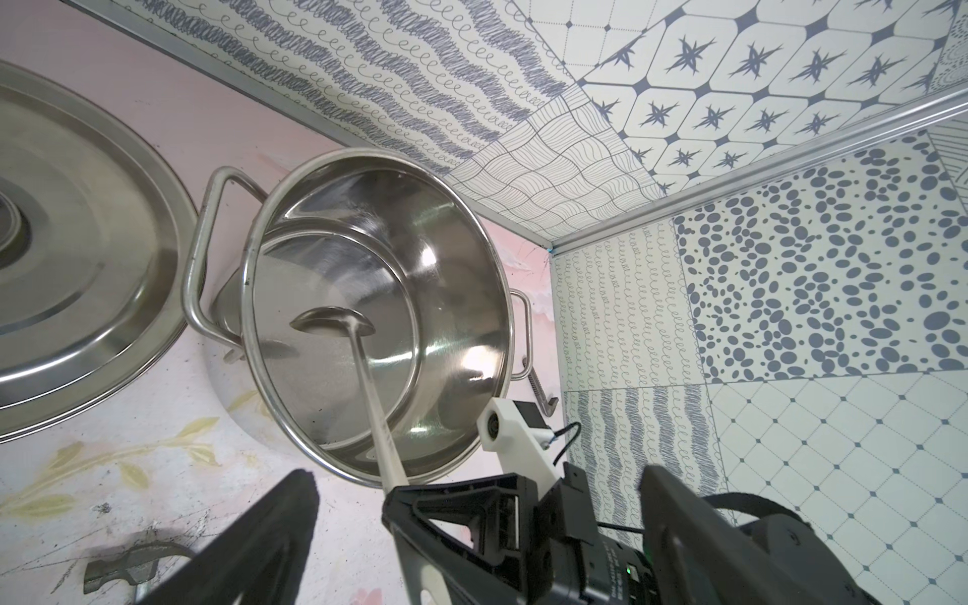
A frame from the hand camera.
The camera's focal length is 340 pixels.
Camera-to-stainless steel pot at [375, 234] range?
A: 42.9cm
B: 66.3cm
A
